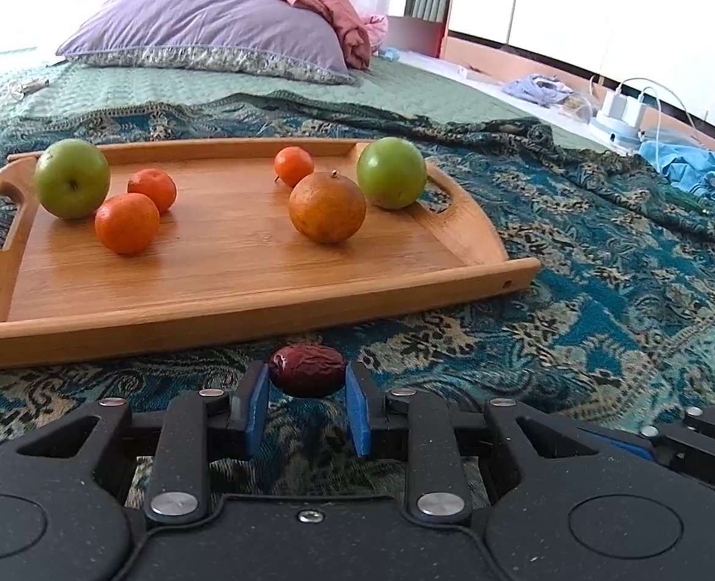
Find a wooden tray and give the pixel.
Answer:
(215, 298)

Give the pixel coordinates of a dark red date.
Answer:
(307, 371)

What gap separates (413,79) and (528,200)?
2.388 feet

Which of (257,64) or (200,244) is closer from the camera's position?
(200,244)

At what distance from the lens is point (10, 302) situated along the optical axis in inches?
7.75

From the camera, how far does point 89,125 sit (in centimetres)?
43.6

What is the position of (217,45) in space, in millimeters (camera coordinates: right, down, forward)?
(-281, -508, 811)

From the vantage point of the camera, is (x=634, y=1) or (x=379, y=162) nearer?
(x=379, y=162)

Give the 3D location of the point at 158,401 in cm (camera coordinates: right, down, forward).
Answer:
(-8.7, 5.0, 18.3)

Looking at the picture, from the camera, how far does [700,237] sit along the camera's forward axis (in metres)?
0.480

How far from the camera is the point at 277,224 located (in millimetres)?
317

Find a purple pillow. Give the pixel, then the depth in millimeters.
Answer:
(209, 24), 807 millimeters

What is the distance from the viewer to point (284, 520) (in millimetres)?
61

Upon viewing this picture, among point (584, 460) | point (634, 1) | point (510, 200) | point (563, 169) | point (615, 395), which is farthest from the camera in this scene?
point (634, 1)

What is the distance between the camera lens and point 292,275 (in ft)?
0.896

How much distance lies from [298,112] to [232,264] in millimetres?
392

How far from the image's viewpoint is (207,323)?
0.206 m

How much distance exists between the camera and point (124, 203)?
240 mm

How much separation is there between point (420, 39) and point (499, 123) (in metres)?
1.389

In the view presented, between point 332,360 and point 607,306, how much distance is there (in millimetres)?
254
